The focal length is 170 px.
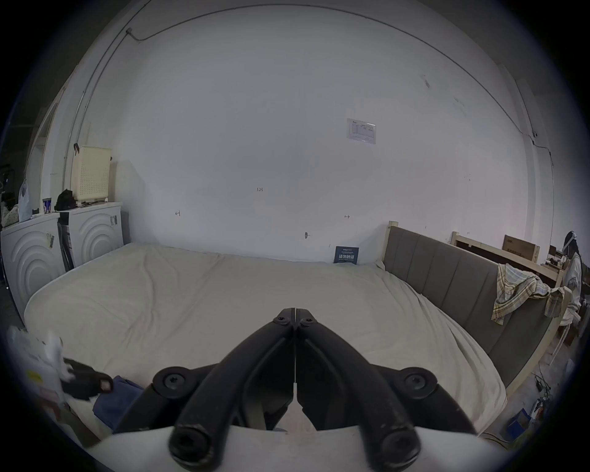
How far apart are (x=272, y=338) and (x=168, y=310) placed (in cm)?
63.3

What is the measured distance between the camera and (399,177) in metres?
1.13

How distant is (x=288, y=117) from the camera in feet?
3.36

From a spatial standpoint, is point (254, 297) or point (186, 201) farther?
point (186, 201)

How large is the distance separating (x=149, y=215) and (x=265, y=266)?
109.8cm

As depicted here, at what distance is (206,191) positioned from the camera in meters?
1.11

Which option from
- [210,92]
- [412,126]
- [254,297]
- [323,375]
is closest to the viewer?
[323,375]

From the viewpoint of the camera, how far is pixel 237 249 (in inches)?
47.18

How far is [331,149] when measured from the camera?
1.08 metres

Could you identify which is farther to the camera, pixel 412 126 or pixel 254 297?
pixel 412 126

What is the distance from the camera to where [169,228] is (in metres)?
1.15

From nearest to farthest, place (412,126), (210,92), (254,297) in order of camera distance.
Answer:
1. (254,297)
2. (210,92)
3. (412,126)

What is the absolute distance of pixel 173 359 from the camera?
30.8cm

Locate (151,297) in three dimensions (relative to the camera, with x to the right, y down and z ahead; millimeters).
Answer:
(-574, 243, 515)

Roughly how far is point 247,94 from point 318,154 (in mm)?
704

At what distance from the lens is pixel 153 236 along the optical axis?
3.808ft

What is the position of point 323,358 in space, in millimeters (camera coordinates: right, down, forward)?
(12, 53, 63)

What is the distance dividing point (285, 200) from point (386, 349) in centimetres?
99.6

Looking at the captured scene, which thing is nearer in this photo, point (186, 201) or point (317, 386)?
point (317, 386)

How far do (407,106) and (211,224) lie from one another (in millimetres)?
1840

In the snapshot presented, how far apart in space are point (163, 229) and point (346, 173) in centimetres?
146.6

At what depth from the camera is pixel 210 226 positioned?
1.16m

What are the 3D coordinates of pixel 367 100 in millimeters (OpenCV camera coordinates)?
(553, -1034, 996)
